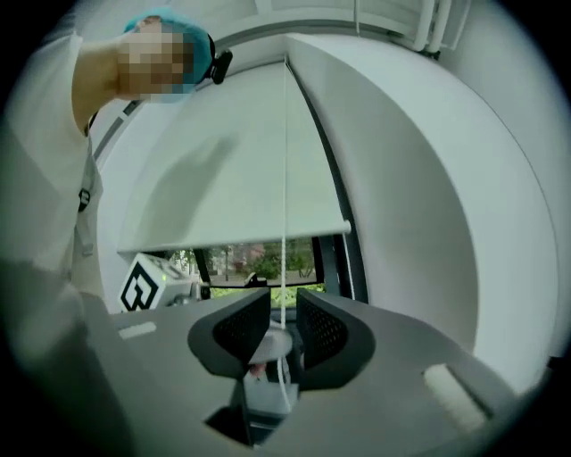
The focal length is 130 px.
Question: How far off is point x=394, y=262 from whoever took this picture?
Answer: Close to 15 centimeters.

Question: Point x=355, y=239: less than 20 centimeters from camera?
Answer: No.

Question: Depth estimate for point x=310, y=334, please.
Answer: I'd say 8 centimeters.

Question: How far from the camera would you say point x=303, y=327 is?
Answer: That's 9 centimeters.

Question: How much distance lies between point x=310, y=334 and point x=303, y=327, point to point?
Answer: Just about 1 centimeter.

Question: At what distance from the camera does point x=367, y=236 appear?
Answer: Maybe 23 centimeters.

